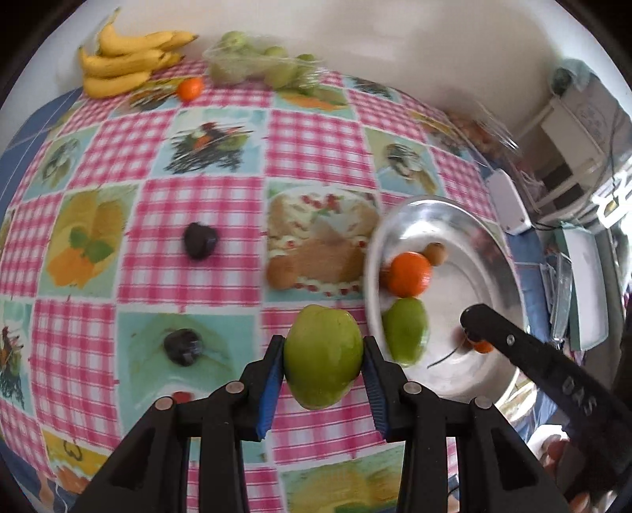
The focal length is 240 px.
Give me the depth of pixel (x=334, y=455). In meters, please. 0.15 m.
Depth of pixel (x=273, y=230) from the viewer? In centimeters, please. 20 cm.
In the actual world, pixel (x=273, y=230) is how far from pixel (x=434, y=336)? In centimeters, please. 18 cm.
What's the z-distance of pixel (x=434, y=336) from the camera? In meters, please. 0.21 m.
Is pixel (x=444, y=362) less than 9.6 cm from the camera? No.
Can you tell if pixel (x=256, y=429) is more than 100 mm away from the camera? No.
